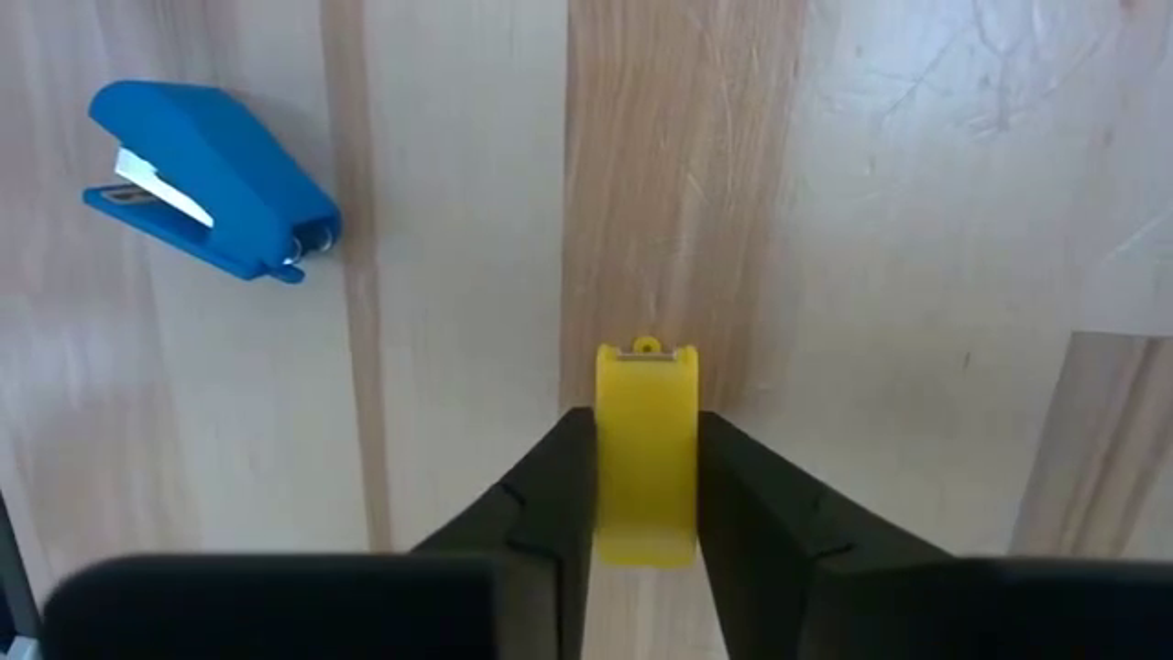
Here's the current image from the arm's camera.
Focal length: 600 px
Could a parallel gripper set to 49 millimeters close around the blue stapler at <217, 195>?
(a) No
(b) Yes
b
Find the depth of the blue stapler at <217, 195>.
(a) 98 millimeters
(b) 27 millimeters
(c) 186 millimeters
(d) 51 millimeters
a
